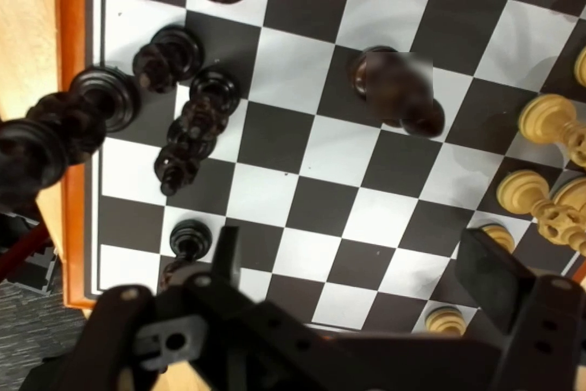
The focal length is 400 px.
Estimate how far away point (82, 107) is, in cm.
17.0
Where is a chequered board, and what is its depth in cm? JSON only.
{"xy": [350, 196], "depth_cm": 25.6}
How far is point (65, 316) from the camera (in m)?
1.571
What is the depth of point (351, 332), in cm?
31.3
